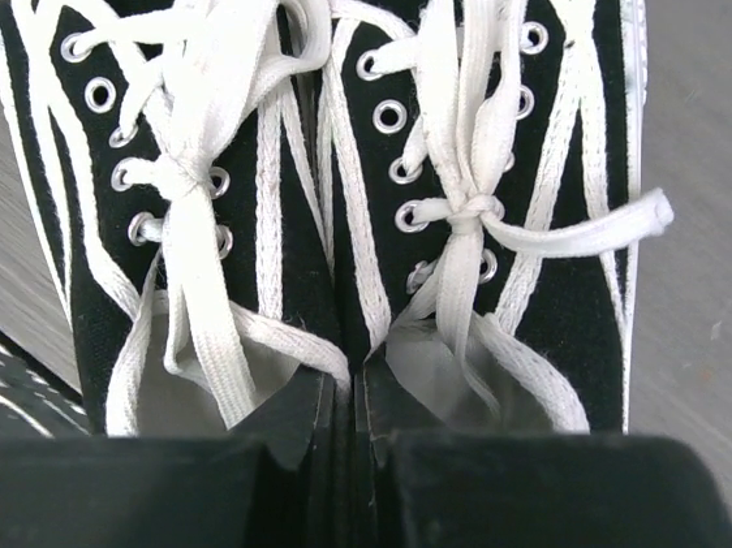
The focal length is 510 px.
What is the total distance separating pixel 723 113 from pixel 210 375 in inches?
10.23

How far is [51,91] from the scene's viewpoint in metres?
0.131

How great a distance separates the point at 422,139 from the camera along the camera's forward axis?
125 millimetres

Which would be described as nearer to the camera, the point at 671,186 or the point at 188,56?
the point at 188,56

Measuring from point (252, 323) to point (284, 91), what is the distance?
0.190 ft

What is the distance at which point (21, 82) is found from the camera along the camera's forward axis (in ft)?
0.438

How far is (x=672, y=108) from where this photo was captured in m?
0.245

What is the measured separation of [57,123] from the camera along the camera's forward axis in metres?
0.130

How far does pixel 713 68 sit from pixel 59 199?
0.276 metres

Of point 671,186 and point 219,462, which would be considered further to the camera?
point 671,186

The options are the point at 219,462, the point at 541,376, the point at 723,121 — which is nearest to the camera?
the point at 219,462

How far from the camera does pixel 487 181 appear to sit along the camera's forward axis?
0.387 ft

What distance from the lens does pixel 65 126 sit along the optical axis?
0.129 metres

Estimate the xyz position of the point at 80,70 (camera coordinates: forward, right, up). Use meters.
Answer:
(0.130, -0.074, 0.052)

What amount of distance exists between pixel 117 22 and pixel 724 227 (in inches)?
10.53

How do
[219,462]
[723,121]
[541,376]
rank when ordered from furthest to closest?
[723,121] > [541,376] > [219,462]

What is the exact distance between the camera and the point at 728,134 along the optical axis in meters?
0.245

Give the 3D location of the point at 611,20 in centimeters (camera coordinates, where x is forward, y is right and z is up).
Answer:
(12.9, 6.1, 6.3)

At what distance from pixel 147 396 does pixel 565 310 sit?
0.102 m

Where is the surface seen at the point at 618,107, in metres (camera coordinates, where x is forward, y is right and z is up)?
(0.128, 0.062, 0.041)

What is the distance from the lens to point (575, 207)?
12.4cm

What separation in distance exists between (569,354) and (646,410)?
0.177 meters

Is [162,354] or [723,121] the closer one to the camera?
[162,354]
